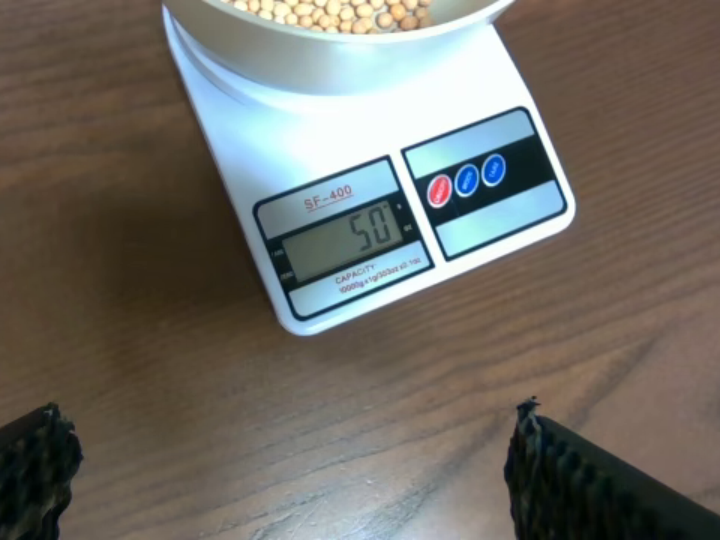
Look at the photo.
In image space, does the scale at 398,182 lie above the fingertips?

yes

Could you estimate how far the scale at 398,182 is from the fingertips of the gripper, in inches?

6.0 inches

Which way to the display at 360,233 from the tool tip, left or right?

right

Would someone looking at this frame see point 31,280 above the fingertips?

yes

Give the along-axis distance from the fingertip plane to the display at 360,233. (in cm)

13.1 centimeters

